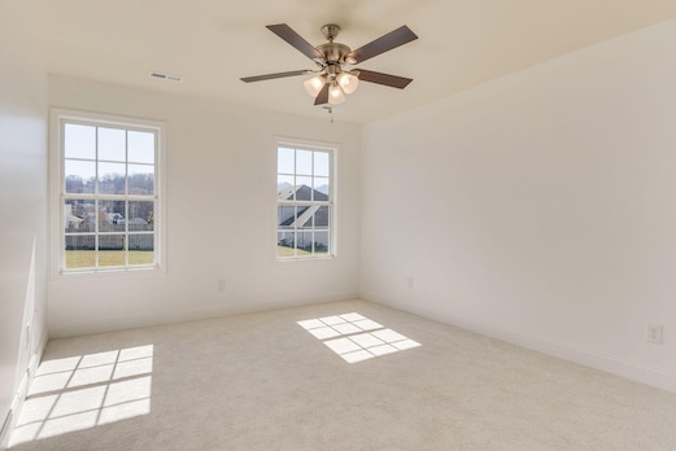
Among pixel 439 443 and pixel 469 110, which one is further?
pixel 469 110

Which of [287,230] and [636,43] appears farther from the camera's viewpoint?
[287,230]

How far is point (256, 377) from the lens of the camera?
107 inches

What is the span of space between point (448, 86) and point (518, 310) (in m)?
2.32

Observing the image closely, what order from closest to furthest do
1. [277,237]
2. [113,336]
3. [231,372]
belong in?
[231,372] → [113,336] → [277,237]

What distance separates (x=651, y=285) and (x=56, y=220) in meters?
5.06

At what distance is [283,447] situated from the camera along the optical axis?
1.91 meters

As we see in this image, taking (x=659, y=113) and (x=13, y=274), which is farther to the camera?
(x=659, y=113)

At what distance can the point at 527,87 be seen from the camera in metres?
3.41

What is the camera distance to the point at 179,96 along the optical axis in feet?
13.3

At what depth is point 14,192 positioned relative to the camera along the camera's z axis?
204 centimetres

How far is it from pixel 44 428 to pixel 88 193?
7.97 ft

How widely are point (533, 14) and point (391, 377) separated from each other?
274 cm

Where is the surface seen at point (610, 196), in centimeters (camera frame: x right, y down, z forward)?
(209, -22, 290)

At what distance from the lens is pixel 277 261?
4746 millimetres

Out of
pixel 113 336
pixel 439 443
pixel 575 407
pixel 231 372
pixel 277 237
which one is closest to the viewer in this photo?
pixel 439 443

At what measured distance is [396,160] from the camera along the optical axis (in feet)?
15.9

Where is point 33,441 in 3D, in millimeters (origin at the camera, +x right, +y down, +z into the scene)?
(-1619, 1145, 1910)

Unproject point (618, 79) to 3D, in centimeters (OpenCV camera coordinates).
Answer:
(211, -110, 284)

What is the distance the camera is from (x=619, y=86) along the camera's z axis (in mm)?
2834

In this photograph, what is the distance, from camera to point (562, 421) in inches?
86.4

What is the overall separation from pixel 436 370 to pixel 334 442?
124 cm

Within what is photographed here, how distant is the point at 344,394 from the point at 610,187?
8.33 ft
